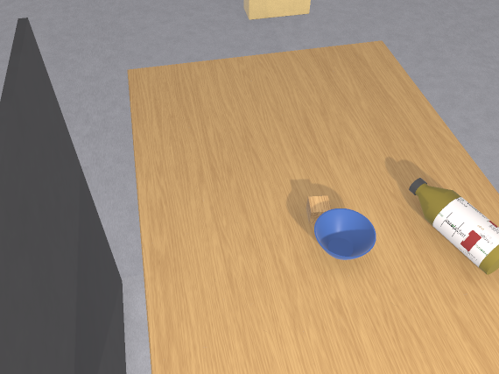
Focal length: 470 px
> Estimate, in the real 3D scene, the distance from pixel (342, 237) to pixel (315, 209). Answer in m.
About 0.066 meters.
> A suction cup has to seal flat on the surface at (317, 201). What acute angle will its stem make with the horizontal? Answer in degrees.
About 90°.
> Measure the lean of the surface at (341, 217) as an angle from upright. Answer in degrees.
About 28°.
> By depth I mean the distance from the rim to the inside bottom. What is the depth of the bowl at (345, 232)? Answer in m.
About 0.045 meters.
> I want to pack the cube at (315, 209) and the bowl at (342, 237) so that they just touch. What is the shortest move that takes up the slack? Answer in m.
About 0.012 meters.
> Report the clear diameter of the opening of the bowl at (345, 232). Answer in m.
About 0.093 meters.
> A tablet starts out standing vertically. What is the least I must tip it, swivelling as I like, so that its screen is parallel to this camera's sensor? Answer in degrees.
About 48°.
